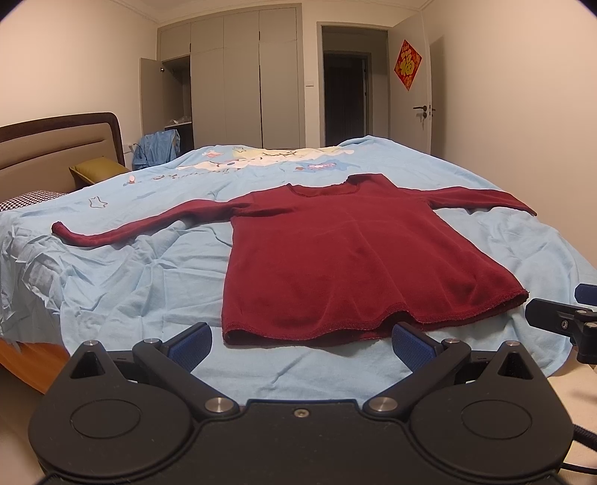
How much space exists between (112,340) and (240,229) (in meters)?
0.277

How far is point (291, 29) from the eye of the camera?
2.325m

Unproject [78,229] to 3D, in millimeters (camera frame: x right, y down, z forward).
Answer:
(-495, -60, 471)

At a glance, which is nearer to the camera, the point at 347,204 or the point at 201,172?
the point at 347,204

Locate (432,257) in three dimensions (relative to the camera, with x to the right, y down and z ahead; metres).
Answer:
(0.175, 0.001, 0.347)

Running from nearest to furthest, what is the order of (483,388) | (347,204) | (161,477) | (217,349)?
(161,477), (483,388), (217,349), (347,204)

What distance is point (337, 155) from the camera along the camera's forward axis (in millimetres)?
1348

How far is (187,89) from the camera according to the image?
10.019ft

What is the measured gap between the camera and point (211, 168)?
1.258 metres

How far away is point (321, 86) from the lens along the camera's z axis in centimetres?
265.8

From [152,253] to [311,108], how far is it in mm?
2920

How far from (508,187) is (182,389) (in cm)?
223.0

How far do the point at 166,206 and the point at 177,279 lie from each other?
15.34 inches

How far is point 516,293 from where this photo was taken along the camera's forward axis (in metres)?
0.265

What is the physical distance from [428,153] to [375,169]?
1.638 meters

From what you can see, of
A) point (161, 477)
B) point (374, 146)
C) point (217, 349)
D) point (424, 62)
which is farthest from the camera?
point (424, 62)

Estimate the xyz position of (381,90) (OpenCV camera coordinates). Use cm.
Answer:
(119.1, -248.3, 354.0)

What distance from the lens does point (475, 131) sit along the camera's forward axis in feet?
6.119

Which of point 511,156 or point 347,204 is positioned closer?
point 347,204

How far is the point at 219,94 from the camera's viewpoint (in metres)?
2.645

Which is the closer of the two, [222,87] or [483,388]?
[483,388]

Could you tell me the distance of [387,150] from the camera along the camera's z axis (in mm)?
1295

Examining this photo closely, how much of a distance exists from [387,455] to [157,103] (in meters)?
3.590
